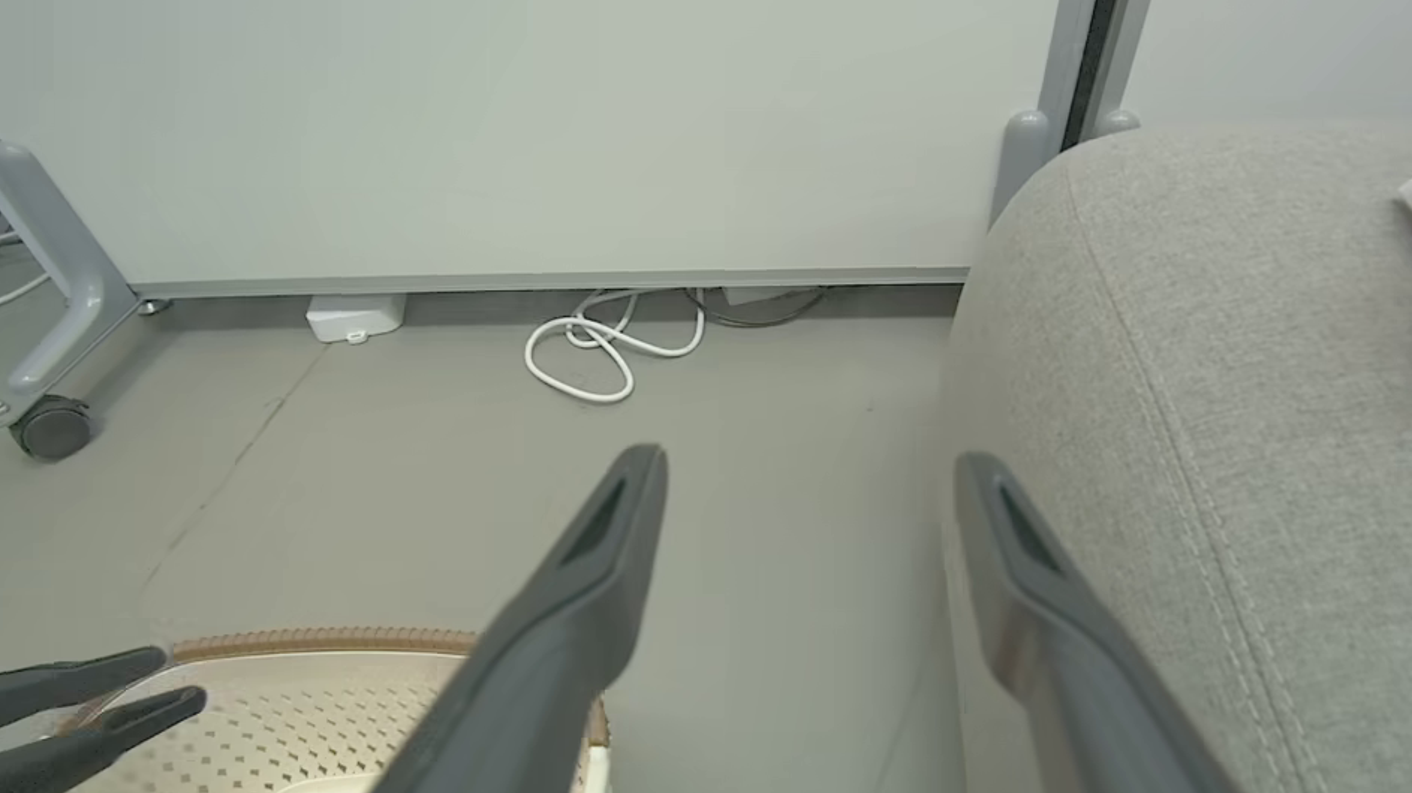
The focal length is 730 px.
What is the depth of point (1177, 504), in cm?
22.0
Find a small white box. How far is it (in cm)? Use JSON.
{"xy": [358, 314], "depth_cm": 79.7}
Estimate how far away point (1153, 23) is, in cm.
58.9
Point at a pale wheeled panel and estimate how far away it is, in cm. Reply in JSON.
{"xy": [538, 81], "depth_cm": 61.8}
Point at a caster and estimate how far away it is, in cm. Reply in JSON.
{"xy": [53, 427], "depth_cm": 66.9}
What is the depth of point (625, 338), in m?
0.792
